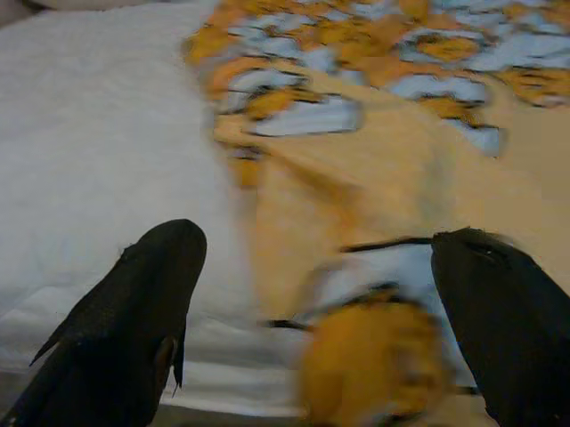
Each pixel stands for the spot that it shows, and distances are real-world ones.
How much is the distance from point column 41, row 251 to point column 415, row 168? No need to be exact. 40 cm
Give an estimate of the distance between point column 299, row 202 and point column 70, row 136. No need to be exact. 41 cm
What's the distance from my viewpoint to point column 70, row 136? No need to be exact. 54 cm
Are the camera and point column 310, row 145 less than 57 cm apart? yes
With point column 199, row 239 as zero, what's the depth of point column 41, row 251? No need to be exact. 28 cm
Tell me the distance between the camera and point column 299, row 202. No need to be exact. 34 cm
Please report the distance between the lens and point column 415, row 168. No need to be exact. 36 cm
